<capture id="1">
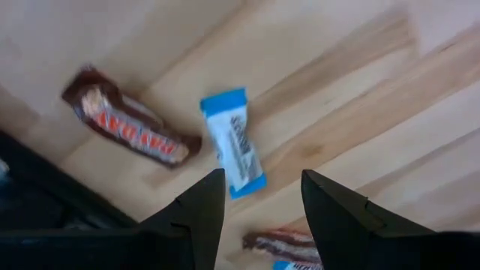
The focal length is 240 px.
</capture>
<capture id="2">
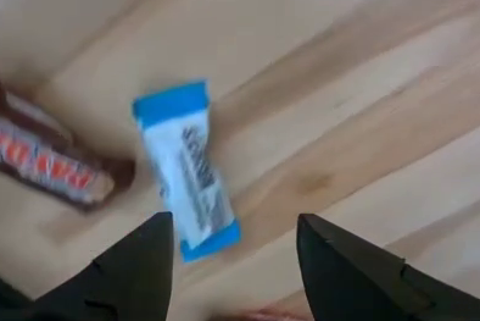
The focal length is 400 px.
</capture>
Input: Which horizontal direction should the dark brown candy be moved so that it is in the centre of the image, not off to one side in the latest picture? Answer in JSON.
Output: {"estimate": "right"}
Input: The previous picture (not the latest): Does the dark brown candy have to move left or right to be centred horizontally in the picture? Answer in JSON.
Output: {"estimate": "right"}
